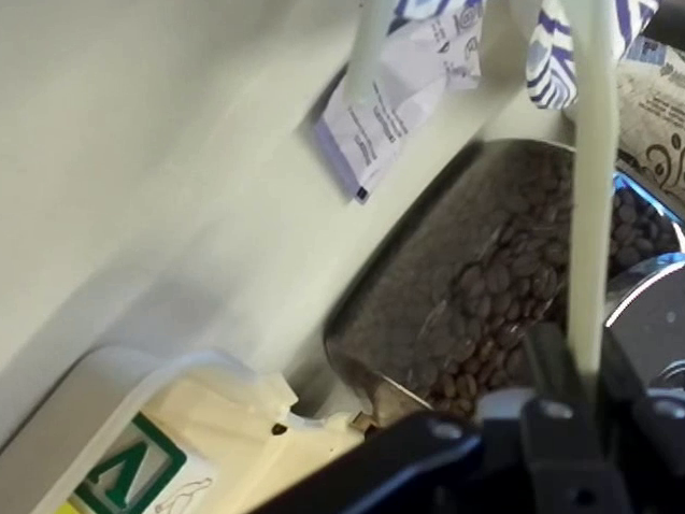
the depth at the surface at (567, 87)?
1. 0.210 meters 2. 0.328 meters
2.
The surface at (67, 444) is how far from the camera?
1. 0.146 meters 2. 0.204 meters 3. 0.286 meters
2.
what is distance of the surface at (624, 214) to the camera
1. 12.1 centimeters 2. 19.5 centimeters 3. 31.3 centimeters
3.
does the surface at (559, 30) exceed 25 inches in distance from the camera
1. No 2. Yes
1.
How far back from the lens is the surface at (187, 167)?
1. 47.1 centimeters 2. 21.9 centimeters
2.
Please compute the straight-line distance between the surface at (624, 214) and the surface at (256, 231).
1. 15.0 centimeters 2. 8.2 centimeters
1.
